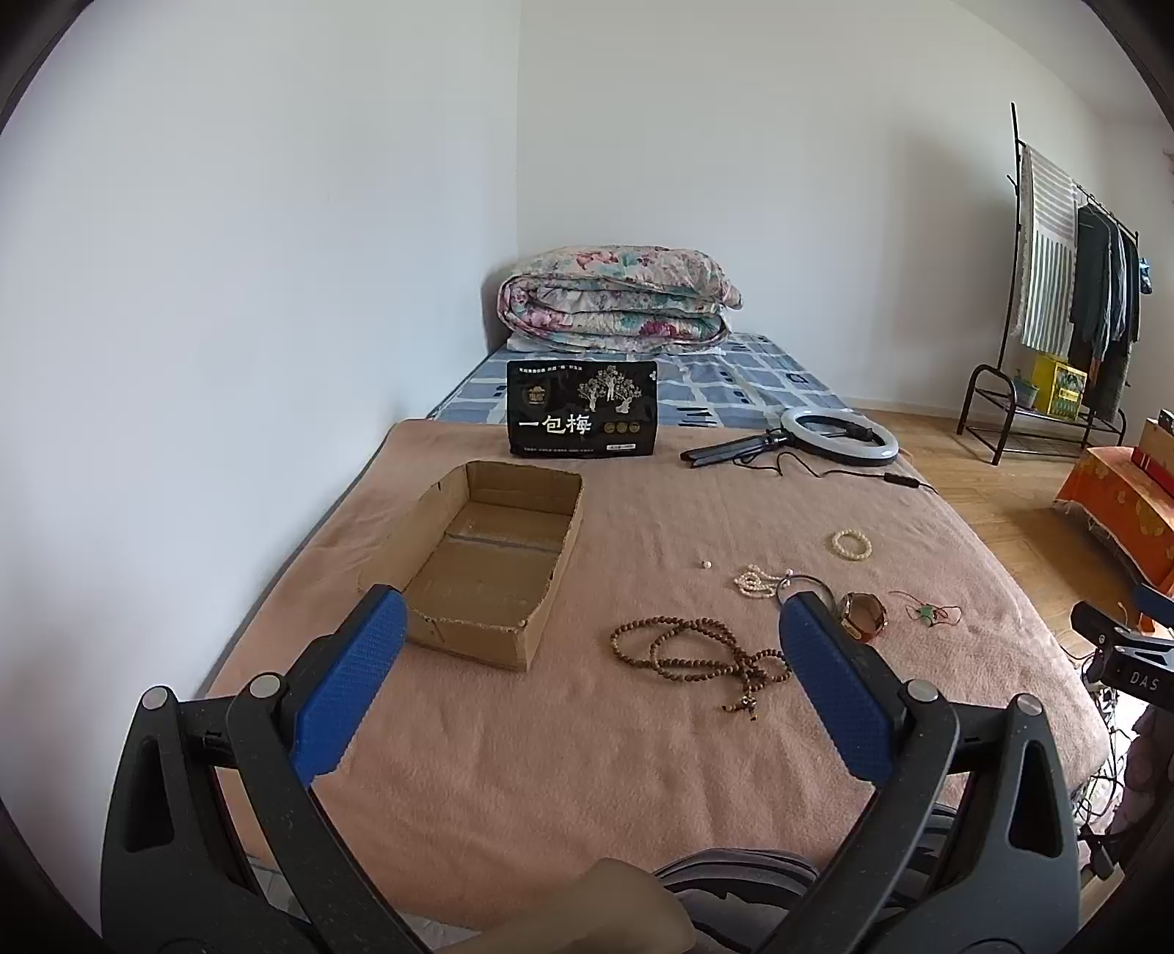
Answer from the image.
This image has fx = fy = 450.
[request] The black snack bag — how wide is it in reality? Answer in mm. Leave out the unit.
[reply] 150
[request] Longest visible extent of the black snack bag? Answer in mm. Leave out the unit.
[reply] 235
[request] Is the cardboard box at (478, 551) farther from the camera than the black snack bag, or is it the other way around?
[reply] black snack bag
